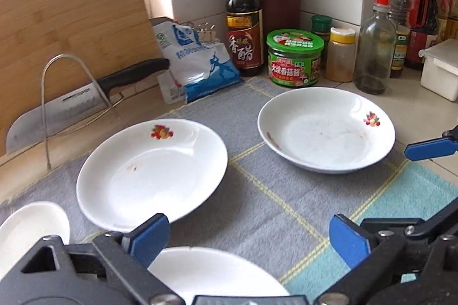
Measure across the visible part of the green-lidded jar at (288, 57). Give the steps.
True span ≈ 9.1 cm
Edges: (268, 54), (319, 62)
Span in the image = sqrt((319 - 268)^2 + (62 - 54)^2) = 52 px
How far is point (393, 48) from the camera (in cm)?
42.9
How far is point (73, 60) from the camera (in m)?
0.35
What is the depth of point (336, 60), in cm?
49.9
